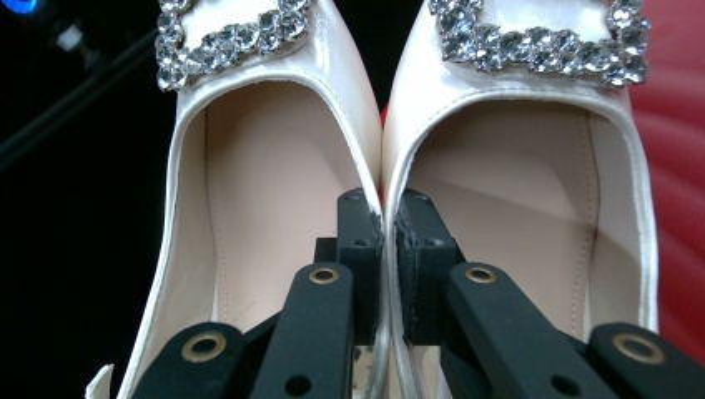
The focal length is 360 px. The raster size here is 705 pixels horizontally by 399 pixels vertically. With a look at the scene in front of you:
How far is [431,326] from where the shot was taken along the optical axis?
0.258 ft

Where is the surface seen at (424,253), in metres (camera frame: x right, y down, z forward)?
(0.015, 0.011, 0.074)

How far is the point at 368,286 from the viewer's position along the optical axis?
77 millimetres

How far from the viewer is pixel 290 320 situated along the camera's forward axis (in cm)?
6.0

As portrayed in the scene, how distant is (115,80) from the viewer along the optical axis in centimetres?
63.3

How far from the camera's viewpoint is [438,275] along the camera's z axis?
75 mm

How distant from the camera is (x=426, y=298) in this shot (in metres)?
0.08

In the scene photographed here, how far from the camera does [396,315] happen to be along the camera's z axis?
84mm

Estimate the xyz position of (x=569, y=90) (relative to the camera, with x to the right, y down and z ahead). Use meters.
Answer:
(0.057, -0.028, 0.093)

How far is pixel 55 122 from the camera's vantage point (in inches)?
24.52

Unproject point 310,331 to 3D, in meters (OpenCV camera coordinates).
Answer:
(-0.007, 0.021, 0.058)

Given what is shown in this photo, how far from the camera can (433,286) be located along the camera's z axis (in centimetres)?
7.6
